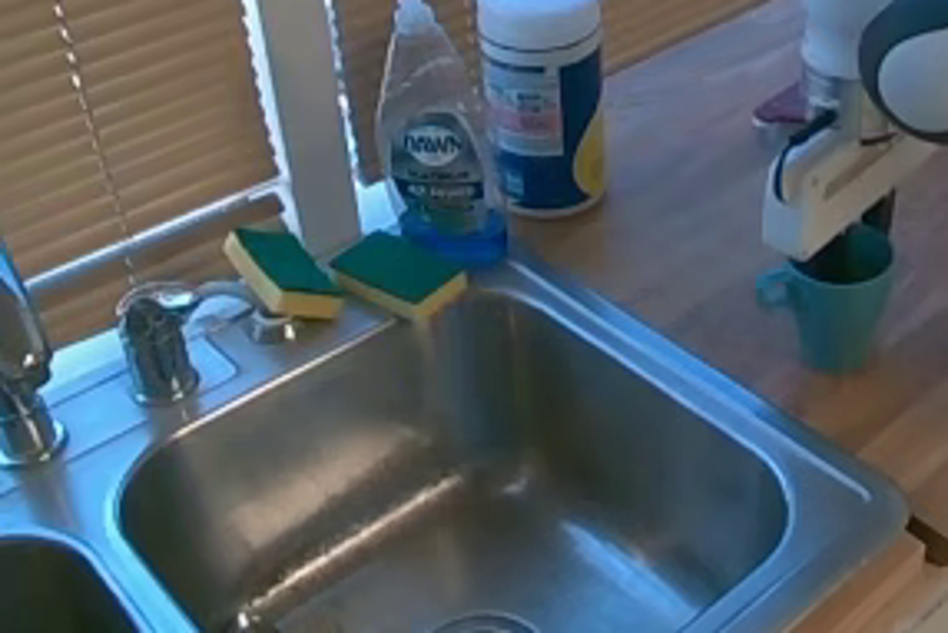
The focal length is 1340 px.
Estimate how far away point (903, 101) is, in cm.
81.0
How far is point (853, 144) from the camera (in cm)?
95.7
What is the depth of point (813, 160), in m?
0.928
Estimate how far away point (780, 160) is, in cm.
91.8
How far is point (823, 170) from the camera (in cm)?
93.4
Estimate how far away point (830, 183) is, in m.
0.954
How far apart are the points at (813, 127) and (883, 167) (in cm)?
9.6
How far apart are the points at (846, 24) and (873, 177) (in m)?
0.143
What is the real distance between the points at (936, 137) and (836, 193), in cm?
15.4
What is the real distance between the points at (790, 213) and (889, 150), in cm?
11.4
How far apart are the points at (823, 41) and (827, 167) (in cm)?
8.8
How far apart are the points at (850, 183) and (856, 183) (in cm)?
1.0
